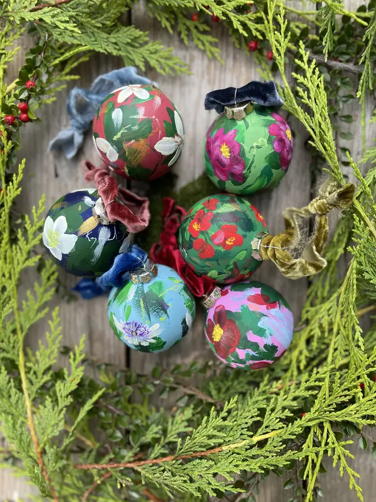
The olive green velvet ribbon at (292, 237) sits 14 in from the camera.
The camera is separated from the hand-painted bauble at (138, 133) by 14 in.
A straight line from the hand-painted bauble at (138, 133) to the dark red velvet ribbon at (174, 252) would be 4 in long.
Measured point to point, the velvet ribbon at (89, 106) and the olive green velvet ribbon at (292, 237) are 8 in apart.
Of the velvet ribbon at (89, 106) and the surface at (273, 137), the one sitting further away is the velvet ribbon at (89, 106).
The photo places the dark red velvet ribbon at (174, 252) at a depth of 16 in.
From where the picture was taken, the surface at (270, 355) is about 14 in away.
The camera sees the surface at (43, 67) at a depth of 15 in.
